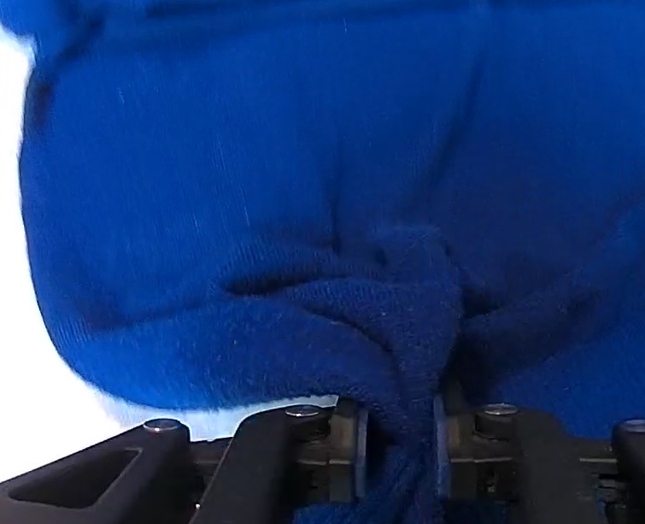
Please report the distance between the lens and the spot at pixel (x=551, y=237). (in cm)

23.4

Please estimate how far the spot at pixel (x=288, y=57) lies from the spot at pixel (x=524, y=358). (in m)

0.189

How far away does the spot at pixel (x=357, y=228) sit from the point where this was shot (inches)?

9.3

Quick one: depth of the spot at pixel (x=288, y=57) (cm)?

30.0

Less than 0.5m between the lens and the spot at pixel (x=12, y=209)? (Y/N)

Y.

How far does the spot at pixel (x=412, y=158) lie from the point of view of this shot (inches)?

10.1

